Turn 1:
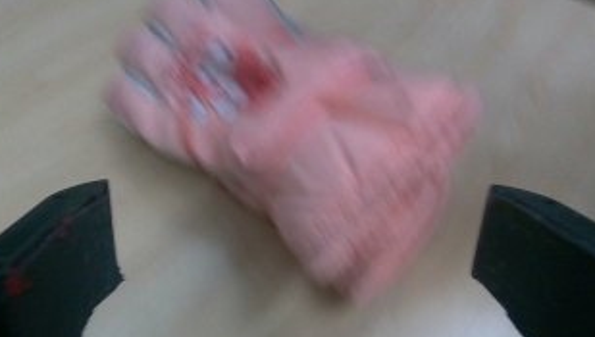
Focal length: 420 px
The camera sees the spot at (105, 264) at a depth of 8.2 centimeters.
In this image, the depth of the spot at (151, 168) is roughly 25.2 centimeters.
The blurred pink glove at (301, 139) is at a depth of 17.7 centimeters.
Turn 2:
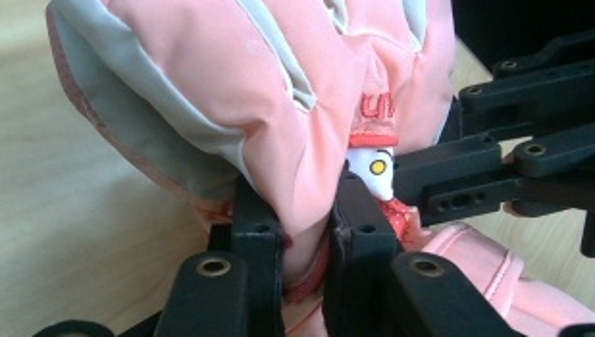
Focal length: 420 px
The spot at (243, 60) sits 7.7 centimeters from the camera.
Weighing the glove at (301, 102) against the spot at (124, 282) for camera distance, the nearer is the glove at (301, 102).
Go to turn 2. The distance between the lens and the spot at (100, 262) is 17.6 centimeters.
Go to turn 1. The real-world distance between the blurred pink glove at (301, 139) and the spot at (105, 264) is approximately 10.8 centimeters.
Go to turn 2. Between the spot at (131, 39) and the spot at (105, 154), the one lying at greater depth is the spot at (105, 154).
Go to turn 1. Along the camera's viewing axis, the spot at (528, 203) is 8.3 centimeters out.
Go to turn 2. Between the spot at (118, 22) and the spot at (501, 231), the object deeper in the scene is the spot at (501, 231).
